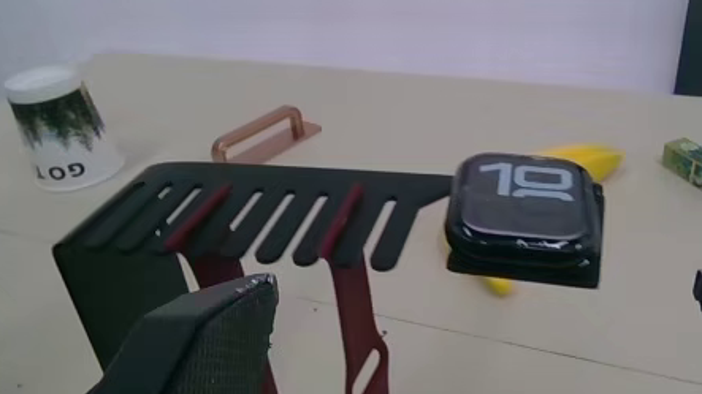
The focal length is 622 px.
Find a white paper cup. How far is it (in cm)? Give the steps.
Pixel: (59, 128)
Endpoints: (31, 69), (89, 185)
Size in pixels = √((89 - 31)² + (185 - 69)²) = 130 px
Actual size ≈ 10.8 cm
Depth = focal length × actual size / size in pixels = 622 × 10.8 / 130 = 51.7 cm
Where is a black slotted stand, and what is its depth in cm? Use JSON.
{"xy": [257, 211], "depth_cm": 17.7}
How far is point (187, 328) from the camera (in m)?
0.073
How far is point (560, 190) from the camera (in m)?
0.144
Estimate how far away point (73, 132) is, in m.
0.525
